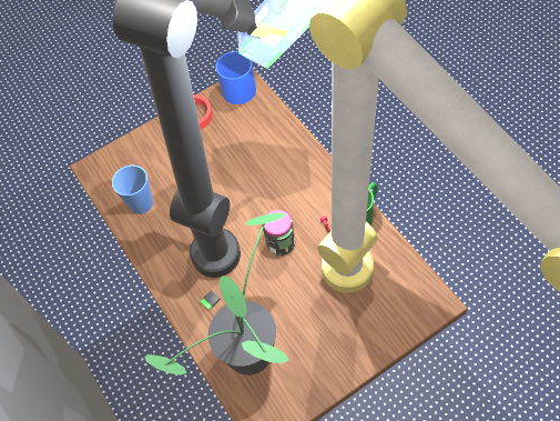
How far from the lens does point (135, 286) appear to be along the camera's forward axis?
2.561 meters

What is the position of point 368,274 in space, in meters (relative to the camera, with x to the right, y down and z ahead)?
(0.180, 0.130, 1.461)

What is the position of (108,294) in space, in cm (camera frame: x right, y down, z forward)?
(-60.7, 29.8, 255.3)

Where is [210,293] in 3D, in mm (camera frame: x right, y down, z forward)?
(-145, 173, 1498)

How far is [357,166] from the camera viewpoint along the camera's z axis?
1.105 m

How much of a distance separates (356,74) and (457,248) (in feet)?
5.658

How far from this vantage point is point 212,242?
4.711 feet

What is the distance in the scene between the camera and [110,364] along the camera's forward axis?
242.2 centimetres

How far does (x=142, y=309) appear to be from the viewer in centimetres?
251.4

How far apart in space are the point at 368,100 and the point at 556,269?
0.323m

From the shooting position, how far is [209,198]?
4.331 ft

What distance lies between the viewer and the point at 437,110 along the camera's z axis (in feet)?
2.787

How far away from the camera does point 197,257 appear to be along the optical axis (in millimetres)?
1513

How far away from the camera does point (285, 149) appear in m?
1.675

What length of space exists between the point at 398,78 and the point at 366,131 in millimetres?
187

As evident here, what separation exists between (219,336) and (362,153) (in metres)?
0.471
